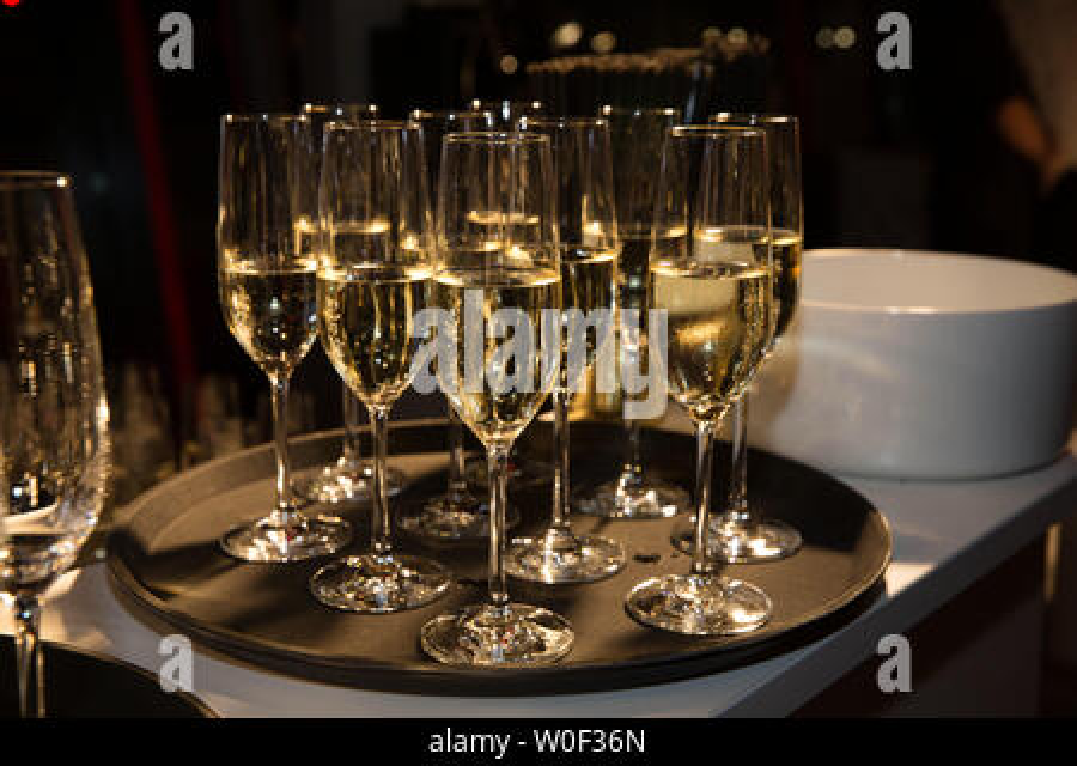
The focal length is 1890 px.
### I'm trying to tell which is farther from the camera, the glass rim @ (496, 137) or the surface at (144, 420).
the surface at (144, 420)

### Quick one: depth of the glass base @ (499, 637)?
around 81.9 centimetres

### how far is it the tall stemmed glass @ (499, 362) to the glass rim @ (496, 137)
around 9.5 centimetres

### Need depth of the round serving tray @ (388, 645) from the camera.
around 82.2 centimetres

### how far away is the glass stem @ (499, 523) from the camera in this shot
around 83.3 centimetres

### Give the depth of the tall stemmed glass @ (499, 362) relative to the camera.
around 79.7 centimetres

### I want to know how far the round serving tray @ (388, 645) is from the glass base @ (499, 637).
around 4.8 centimetres

